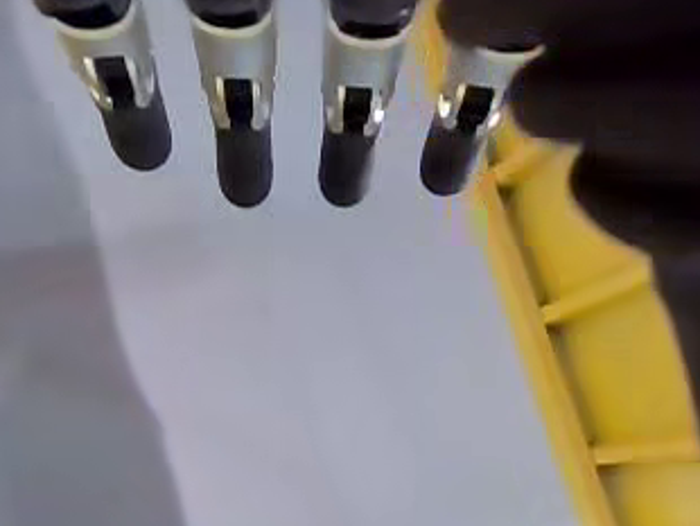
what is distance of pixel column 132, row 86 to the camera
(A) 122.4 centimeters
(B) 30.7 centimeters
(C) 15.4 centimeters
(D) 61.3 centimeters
C
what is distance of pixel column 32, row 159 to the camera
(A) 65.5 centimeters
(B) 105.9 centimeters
A
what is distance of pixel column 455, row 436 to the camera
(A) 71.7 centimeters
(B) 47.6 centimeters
A
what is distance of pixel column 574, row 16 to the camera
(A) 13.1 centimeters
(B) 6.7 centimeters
B
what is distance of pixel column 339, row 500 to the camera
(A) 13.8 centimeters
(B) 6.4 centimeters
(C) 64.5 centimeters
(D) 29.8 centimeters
C
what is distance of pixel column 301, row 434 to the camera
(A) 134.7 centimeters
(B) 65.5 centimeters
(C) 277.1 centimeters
B
